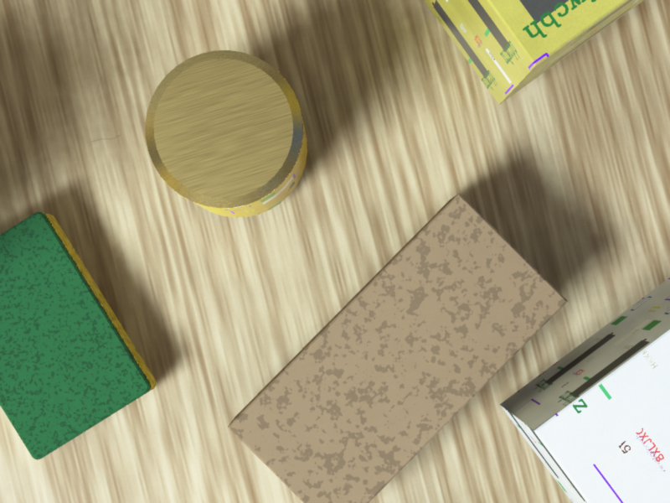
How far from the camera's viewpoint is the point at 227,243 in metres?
0.890

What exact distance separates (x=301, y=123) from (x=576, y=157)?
6.95 inches

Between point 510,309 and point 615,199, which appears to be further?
point 615,199

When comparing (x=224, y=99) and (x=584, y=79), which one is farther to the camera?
(x=584, y=79)

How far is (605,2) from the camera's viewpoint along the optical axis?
0.730 metres

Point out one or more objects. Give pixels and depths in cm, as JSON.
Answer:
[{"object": "box", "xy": [398, 360], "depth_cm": 82.4}, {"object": "can", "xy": [227, 133], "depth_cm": 76.8}]

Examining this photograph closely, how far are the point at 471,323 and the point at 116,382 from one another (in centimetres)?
16.7

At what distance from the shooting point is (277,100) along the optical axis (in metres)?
0.769

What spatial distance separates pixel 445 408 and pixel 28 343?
7.69 inches

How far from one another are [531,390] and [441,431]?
0.056m

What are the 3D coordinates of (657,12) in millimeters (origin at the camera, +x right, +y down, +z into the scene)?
(155, -115, 891)

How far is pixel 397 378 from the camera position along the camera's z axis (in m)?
0.824

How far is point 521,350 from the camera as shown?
0.889 meters

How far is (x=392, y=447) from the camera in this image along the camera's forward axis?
82.3 centimetres

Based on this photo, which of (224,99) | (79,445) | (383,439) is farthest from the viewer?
(79,445)

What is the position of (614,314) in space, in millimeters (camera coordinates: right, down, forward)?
(134, 30, 889)

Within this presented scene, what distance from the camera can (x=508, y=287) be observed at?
82.4 centimetres

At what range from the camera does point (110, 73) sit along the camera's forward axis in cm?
89.1
